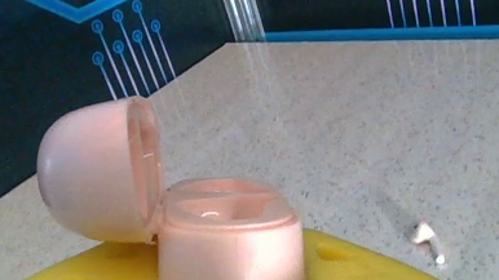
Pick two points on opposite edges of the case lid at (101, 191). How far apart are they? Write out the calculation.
Physical size ~ 1.8 cm
Opposite edges: (94, 106), (105, 240)
Size in pixels = sqrt((105 - 94)**2 + (240 - 106)**2) = 134 px
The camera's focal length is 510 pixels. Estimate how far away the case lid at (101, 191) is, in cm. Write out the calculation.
Distance from the camera = focal length * physical size / size in pixels = 510 * 1.8 / 134 = 6.9 cm
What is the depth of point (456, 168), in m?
0.391
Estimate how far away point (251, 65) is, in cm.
72.4
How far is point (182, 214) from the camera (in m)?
0.067
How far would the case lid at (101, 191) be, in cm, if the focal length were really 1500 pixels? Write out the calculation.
Distance from the camera = focal length * physical size / size in pixels = 1500 * 1.8 / 134 = 20.1 cm
